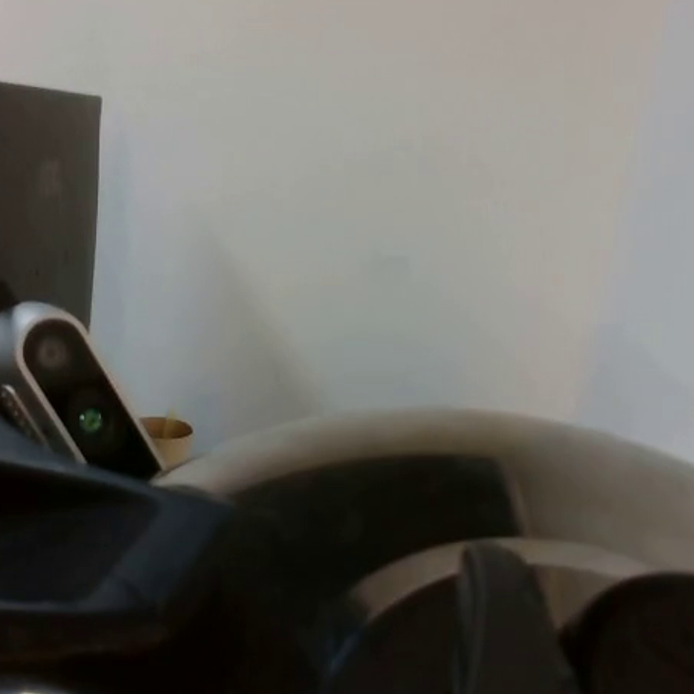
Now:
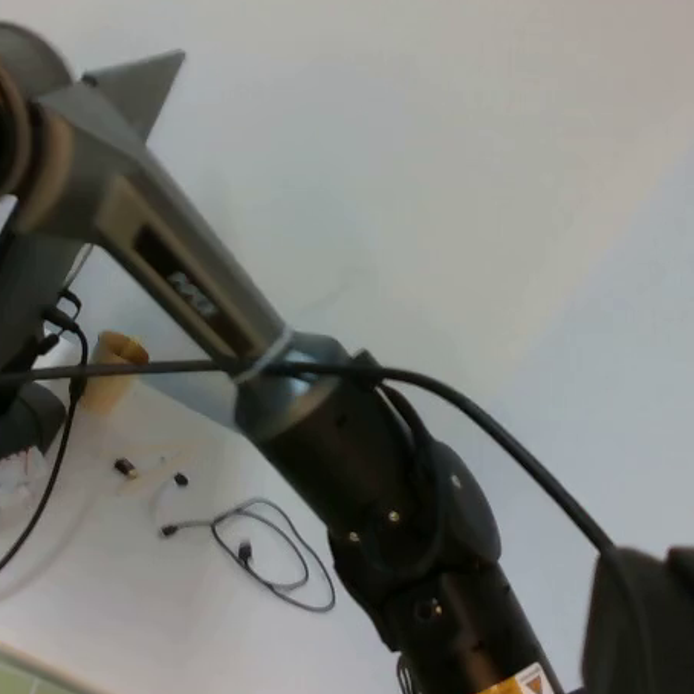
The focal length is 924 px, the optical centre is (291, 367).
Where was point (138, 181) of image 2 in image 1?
moved
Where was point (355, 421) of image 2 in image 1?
moved
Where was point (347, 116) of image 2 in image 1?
[275, 53]
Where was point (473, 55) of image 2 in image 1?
out of view
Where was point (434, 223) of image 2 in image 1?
[420, 126]
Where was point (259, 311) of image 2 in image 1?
moved
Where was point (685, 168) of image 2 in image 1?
out of view
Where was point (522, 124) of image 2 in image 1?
out of view
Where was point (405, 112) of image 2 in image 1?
[335, 19]
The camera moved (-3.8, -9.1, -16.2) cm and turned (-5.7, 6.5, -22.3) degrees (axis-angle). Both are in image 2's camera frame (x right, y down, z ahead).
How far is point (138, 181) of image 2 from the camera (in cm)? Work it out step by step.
In image 1: it moved, so can't triangulate
Depth ≈ 36.6 cm
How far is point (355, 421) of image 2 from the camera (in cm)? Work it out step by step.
In image 1: it moved, so can't triangulate
Depth ≈ 38.9 cm
